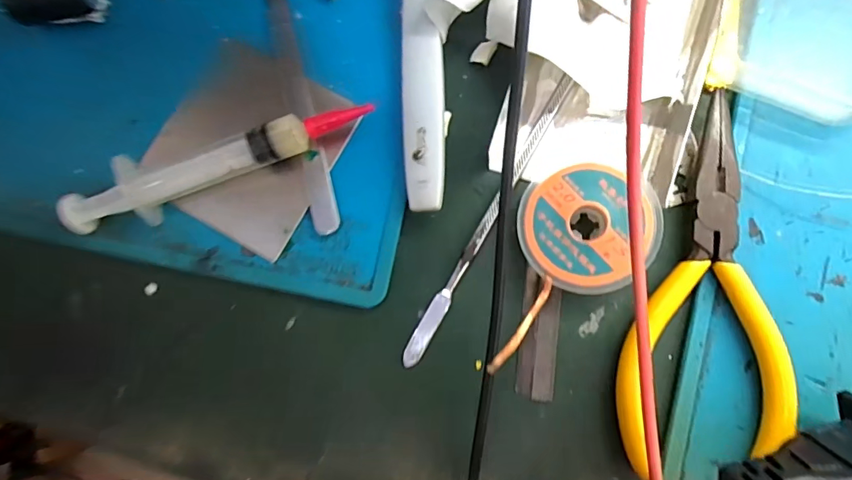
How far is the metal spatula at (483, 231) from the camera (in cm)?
16.2
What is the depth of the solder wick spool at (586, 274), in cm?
15.0
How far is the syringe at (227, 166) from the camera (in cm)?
16.2
